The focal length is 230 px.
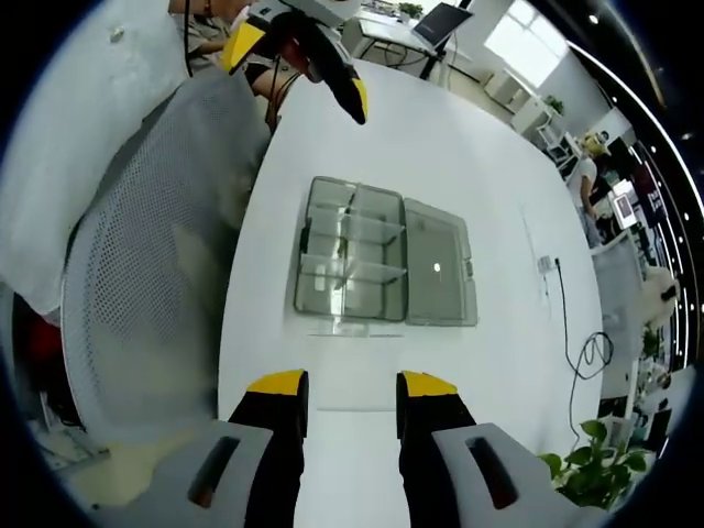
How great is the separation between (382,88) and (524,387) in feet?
2.51

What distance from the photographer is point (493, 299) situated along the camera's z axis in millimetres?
340

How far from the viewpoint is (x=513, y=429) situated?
0.887ft

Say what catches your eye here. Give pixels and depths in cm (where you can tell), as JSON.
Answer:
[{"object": "white table", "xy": [440, 143], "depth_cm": 44.6}, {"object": "shallow clear plastic box", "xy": [351, 262]}]

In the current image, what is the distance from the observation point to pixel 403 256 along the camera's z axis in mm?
272

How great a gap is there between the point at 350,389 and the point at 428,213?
0.26 metres

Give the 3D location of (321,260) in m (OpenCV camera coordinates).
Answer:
(-0.032, -0.008, 0.234)

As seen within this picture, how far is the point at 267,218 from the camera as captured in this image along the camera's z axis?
0.28m

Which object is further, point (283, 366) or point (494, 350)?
point (494, 350)

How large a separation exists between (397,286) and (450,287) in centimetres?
8.4

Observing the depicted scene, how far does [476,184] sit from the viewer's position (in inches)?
16.94

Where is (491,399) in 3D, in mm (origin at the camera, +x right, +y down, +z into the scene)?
(222, 211, 280)

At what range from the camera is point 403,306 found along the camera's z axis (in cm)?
25.1

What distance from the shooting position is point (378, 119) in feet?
1.37

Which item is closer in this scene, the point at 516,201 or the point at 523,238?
the point at 523,238

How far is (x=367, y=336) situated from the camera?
0.27 meters

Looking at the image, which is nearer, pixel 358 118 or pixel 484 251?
pixel 358 118

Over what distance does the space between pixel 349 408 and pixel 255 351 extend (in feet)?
0.41
